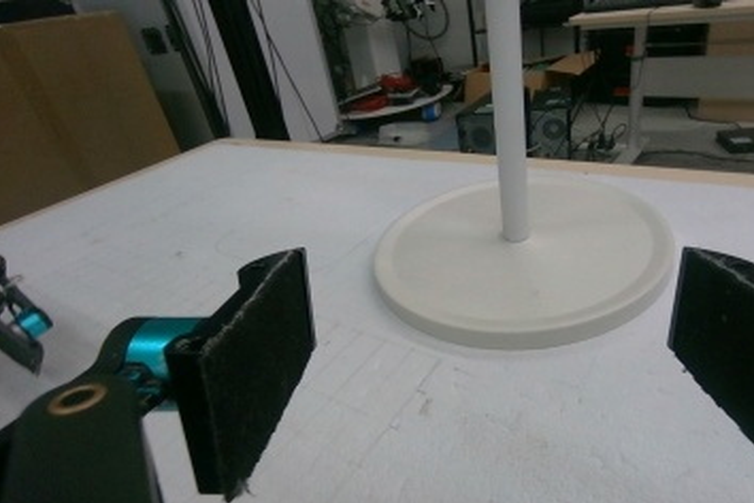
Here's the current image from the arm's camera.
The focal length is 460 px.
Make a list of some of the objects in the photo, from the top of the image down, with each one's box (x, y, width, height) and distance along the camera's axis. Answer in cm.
open cardboard box: [464, 51, 132, 53]; 256.8 cm
black electronic device: [409, 58, 34, 38]; 353.3 cm
black electronic device: [530, 87, 41, 73]; 176.9 cm
black electronic device: [456, 87, 76, 66]; 179.5 cm
white round base stand: [375, 177, 298, 173]; 29.5 cm

